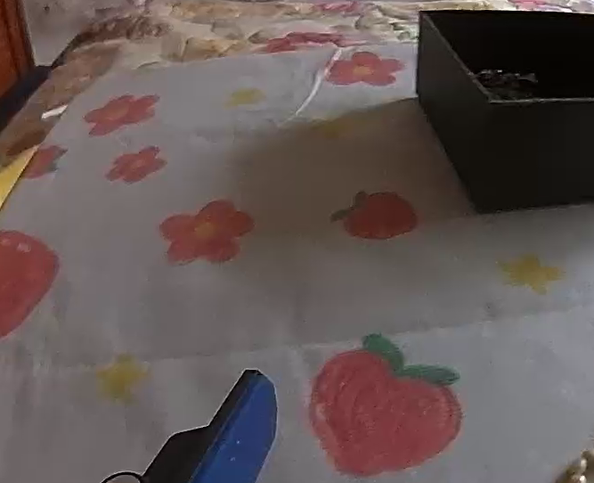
From the camera's point of view, is the spot at pixel column 471, row 393 more than 80 mm away?
Answer:
yep
Depth estimate for the spot at pixel column 424, row 366, please. Use mm. Tell me briefly.
Answer:
180 mm, roughly.
Quick one: depth of the spot at pixel column 69, row 77, in mm? Answer in a sentence.
Answer:
The camera is 1022 mm from the spot at pixel column 69, row 77.
